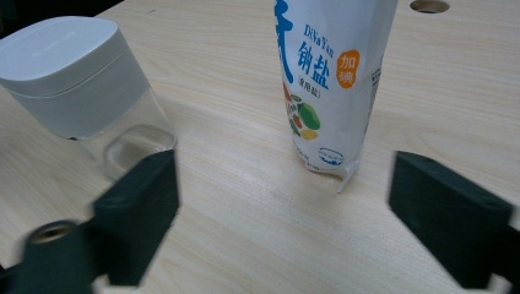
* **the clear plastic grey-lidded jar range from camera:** 157 mm
